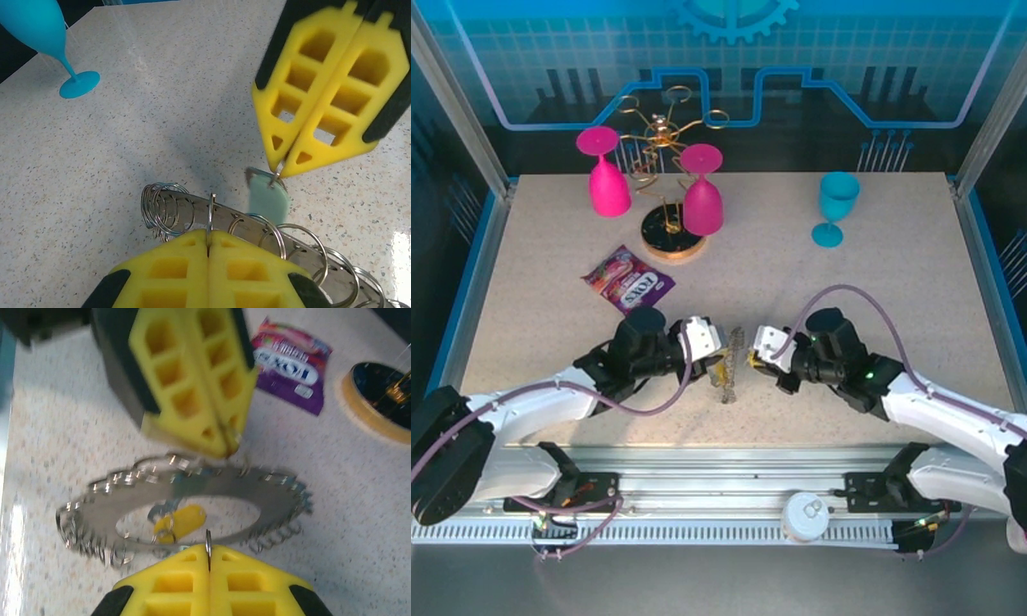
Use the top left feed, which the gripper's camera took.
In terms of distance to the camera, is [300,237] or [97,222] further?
[97,222]

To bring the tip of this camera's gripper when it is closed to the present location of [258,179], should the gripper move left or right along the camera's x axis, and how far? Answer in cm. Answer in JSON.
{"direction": "right", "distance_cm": 2.3}

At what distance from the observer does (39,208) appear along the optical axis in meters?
0.28

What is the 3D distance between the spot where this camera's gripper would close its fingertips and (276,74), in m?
0.07

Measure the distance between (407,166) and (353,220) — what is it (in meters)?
0.08

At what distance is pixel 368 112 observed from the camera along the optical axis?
0.08m

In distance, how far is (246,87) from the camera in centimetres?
34.5

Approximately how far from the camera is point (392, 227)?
0.656 ft

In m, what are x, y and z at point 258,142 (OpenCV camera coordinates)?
(0.060, -0.013, 0.282)

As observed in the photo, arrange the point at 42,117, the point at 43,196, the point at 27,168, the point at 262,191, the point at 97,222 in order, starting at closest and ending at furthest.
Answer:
1. the point at 262,191
2. the point at 97,222
3. the point at 43,196
4. the point at 27,168
5. the point at 42,117

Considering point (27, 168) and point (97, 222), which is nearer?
point (97, 222)

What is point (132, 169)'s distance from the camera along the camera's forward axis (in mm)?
294

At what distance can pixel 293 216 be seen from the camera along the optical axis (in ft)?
0.73

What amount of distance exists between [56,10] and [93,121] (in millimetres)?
159

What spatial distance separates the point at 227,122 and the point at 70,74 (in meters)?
0.30

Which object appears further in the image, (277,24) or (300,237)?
(300,237)

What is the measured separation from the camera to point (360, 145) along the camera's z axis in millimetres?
87

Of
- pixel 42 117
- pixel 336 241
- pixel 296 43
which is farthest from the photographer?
pixel 42 117

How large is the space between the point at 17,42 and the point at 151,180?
498 mm

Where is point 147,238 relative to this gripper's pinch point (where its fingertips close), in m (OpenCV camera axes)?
(-0.056, 0.046, 0.144)

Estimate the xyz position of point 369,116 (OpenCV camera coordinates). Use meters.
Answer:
(0.055, -0.012, 0.083)

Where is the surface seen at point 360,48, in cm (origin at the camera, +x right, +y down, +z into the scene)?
(5.0, -3.4, 8.0)

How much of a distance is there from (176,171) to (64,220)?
0.434 ft

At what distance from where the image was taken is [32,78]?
493 mm

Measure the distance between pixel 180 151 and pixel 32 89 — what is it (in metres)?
0.36

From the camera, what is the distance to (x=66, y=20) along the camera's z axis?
0.61 metres

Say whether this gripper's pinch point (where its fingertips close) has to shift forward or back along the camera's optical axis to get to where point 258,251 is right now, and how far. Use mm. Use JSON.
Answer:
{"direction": "back", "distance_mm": 19}
